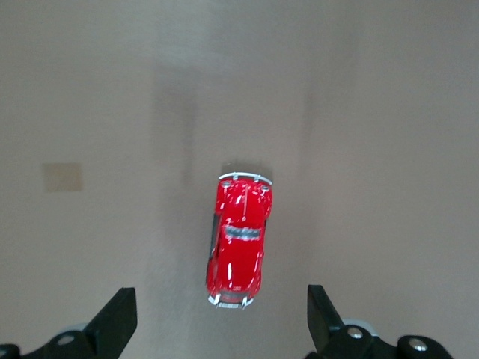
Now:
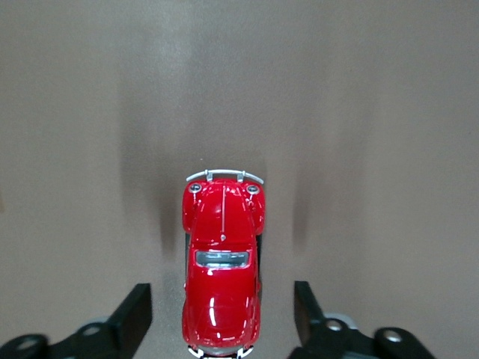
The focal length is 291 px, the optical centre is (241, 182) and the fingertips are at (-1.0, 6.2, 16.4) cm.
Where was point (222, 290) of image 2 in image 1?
[240, 255]
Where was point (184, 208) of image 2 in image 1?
[217, 197]
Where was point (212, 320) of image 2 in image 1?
[229, 275]
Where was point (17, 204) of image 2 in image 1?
[92, 186]
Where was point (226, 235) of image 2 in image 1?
[246, 218]
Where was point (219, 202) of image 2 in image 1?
[242, 195]
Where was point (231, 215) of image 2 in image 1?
[250, 205]
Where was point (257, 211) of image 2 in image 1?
[266, 203]
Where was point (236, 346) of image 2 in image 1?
[243, 294]
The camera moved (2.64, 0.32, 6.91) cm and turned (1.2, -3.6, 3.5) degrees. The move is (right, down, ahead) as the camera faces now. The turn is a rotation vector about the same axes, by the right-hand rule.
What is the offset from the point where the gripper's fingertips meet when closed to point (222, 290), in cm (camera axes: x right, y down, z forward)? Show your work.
Match in image 1: (240, 255)
Lens distortion: small
Without the rotation = (240, 255) rotated by (-1.2, 3.6, -3.5) degrees = (263, 261)
Shift in x = 263 - 222 = 41 px
Pixels from centre = 263 - 241 = 22 px
Depth = (focal length * move right - pixels from centre * move ahead) / shift = (291 * 2.64 - 22 * 6.91) / 41 = (768.24 - 152.02) / 41 = 616.22 / 41 = 15.0 cm
Right of the camera = (x - centre x) * depth / focal length = (222 - 241) * 15.0 / 291 = -1.0 cm
Down from the camera = (y - centre y) * depth / focal length = (290 - 182) * 15.0 / 291 = 5.6 cm
Offset = (right, down, depth) - fingertips = (-1.0, 5.6, 15.0) - (-1.0, 6.2, 16.4) = (0.0, -0.6, -1.4) cm
Between the fingers? yes
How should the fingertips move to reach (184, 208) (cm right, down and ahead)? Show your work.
Match in image 1: (217, 197)
Lens distortion: small
Without the rotation = (217, 197) rotated by (-1.2, 3.6, -3.5) degrees = (236, 204)
Shift in x = 236 - 184 = 52 px
Pixels from centre = 236 - 241 = -5 px
Depth = (focal length * move right - pixels from centre * move ahead) / shift = (291 * 2.64 - (-5) * 6.91) / 52 = (768.24 - (-34.55)) / 52 = 802.79 / 52 = 15.4 cm
Right of the camera = (x - centre x) * depth / focal length = (184 - 241) * 15.4 / 291 = -3.0 cm
Down from the camera = (y - centre y) * depth / focal length = (208 - 182) * 15.4 / 291 = 1.4 cm
Offset = (right, down, depth) - fingertips = (-3.0, 1.4, 15.4) - (-1.0, 6.2, 16.4) = (-2.0, -4.8, -1.0) cm
Between the fingers? no
